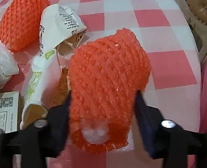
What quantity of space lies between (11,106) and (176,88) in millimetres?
184

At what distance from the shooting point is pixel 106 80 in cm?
10.5

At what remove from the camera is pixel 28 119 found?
0.110m

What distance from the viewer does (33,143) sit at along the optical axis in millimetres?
65

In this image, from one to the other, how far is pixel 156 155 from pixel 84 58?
0.273 feet

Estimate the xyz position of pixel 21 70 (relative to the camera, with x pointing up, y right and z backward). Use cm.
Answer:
(1.7, -12.1, -20.6)

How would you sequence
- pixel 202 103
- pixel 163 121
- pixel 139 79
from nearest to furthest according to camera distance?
pixel 163 121 → pixel 139 79 → pixel 202 103

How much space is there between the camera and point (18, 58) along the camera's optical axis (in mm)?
220

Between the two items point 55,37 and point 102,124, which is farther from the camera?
point 55,37

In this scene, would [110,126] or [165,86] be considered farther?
[165,86]

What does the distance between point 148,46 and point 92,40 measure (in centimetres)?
8.4

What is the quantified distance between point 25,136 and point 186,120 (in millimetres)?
145

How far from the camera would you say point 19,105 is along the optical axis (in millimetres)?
154

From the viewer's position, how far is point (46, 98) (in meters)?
0.113

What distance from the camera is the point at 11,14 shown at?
169 mm

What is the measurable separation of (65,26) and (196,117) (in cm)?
19.3

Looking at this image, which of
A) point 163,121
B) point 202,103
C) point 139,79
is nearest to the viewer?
point 163,121

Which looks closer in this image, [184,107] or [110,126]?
[110,126]

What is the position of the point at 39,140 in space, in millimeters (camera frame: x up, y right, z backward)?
(-30, -32, -70)

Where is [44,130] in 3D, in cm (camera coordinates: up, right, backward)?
(-2.6, -3.2, -7.6)

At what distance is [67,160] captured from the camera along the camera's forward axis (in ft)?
0.439

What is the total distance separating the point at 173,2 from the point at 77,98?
29.5 centimetres

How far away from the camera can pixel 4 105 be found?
0.474 ft
